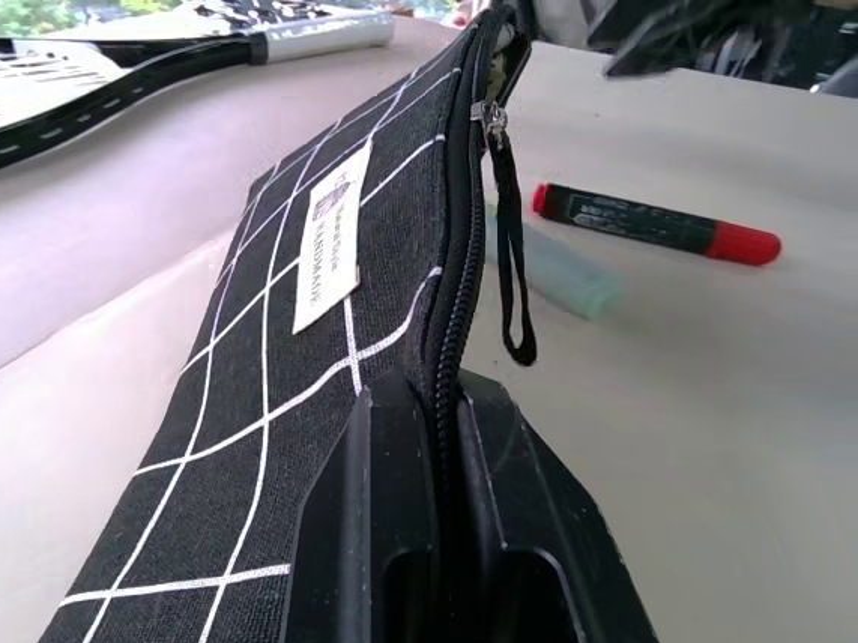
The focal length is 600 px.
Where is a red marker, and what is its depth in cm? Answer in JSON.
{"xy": [693, 233], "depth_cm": 29.8}
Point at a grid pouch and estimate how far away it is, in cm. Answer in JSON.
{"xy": [349, 281], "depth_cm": 13.7}
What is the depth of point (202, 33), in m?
0.479
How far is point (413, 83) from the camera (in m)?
0.173
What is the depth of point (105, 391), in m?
0.202
